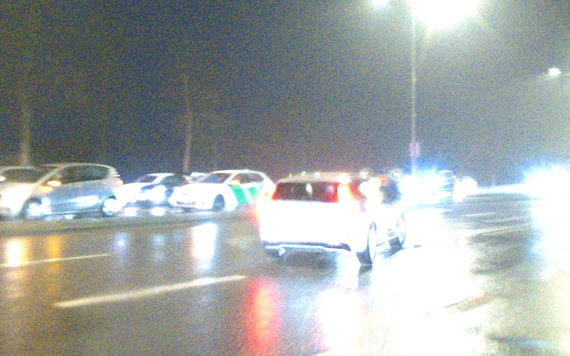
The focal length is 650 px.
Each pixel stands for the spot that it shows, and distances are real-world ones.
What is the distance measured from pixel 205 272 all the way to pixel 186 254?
1.96m

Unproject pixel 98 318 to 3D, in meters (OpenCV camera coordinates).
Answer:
(-1.89, 1.35, 6.62)

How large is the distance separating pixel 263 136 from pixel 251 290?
165 ft

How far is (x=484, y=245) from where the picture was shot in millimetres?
13806

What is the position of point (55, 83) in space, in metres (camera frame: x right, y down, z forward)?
(-10.74, -4.20, 30.32)

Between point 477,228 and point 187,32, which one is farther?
point 187,32

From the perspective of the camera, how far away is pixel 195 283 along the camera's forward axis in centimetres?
873

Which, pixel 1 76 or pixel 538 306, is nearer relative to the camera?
pixel 538 306

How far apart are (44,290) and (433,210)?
766 inches

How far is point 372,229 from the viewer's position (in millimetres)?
10460

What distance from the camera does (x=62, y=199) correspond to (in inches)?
711

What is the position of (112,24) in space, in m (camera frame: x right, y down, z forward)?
(-12.54, -10.67, 47.12)

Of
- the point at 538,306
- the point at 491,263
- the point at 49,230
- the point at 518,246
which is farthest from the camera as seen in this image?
the point at 49,230

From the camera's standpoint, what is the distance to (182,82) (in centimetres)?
4024

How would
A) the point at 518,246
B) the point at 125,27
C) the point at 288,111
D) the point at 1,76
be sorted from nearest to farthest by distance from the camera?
1. the point at 518,246
2. the point at 1,76
3. the point at 125,27
4. the point at 288,111

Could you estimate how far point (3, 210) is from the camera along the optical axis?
17345mm

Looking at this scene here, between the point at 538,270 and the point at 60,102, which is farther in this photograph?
the point at 60,102

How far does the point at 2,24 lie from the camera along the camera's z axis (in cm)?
2909

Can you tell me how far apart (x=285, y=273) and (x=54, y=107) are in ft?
80.1

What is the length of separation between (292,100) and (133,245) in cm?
4766

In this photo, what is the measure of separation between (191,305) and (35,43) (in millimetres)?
28312

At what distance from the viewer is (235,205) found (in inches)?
908

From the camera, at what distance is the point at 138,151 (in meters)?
48.0
